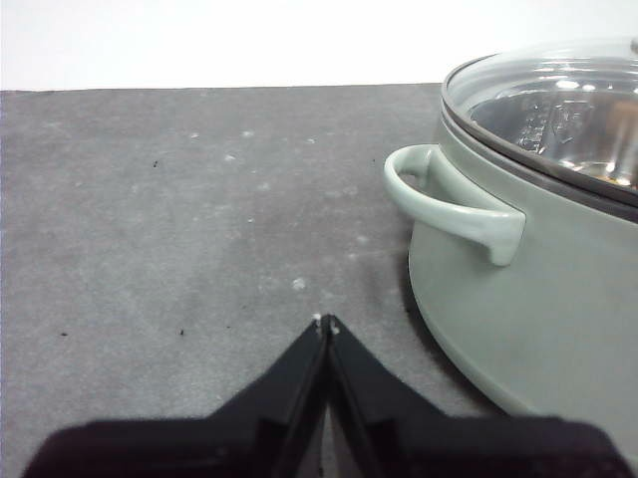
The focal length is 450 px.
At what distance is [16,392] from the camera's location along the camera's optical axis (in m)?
0.24

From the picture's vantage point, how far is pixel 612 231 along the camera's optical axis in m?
0.15

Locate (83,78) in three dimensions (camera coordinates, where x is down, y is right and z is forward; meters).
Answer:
(-0.250, -0.375, 0.701)

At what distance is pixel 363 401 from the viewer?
0.08 meters

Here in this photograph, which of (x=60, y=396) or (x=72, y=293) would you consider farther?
(x=72, y=293)

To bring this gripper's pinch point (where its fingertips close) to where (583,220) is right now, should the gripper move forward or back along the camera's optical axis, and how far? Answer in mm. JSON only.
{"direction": "forward", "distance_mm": 21}

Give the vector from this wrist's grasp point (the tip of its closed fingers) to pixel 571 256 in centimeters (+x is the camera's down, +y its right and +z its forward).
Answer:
(-2.1, 8.7, 2.9)

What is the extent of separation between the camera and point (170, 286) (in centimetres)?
31.8

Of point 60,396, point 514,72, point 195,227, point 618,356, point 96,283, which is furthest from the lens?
point 195,227

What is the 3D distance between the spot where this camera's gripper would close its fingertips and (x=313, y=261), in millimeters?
213

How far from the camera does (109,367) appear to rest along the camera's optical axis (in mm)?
260

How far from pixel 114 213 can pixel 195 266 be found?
0.383 ft

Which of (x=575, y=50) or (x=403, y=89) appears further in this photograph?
(x=403, y=89)

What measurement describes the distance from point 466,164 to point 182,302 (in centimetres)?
20.6

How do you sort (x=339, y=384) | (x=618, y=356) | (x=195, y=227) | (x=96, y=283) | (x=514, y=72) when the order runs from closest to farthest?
1. (x=339, y=384)
2. (x=618, y=356)
3. (x=514, y=72)
4. (x=96, y=283)
5. (x=195, y=227)

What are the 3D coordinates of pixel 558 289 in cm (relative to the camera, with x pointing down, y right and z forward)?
(1.9, 8.6, 16.9)

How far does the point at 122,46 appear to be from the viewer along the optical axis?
682mm

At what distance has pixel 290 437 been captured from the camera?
77mm

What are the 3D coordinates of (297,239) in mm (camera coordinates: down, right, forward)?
(0, -24, 369)

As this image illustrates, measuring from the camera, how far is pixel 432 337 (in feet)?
0.92

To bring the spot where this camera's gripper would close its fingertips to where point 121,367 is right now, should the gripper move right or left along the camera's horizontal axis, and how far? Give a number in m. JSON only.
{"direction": "left", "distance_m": 0.117}

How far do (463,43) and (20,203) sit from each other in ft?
2.17

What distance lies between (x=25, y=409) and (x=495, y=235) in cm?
24.9

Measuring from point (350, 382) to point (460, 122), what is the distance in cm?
15.3

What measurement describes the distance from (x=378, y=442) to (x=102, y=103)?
0.70m

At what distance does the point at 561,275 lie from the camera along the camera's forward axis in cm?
16.7
